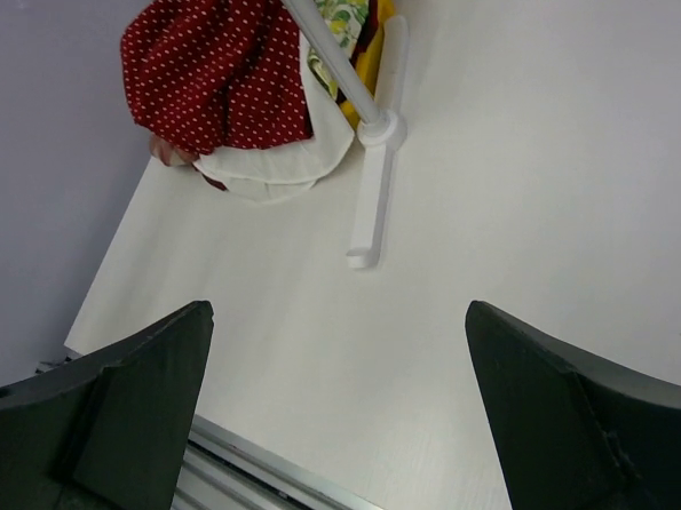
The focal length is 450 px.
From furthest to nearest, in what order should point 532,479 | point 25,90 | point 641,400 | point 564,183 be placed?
point 25,90 → point 564,183 → point 532,479 → point 641,400

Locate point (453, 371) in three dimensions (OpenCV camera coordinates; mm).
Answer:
(107, 109, 421)

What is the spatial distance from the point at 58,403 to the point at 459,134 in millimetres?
509

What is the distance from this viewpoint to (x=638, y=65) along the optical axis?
0.440 meters

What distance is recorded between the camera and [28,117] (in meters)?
0.734

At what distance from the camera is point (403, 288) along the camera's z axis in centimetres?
48.1

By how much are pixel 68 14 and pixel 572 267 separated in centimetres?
87.8

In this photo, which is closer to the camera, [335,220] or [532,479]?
[532,479]

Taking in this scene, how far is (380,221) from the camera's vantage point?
20.45 inches

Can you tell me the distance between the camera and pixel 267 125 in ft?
1.860

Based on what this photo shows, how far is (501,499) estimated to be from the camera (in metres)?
0.363

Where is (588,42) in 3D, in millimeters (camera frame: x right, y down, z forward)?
(268, -229, 477)

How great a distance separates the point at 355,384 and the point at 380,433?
2.20 inches

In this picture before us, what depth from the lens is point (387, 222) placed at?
52.4 centimetres

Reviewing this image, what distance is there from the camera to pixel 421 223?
0.499 m

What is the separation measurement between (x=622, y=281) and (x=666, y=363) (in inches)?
2.82

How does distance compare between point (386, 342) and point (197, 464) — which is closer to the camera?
point (386, 342)

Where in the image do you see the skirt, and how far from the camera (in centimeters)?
(219, 68), 51.8 centimeters
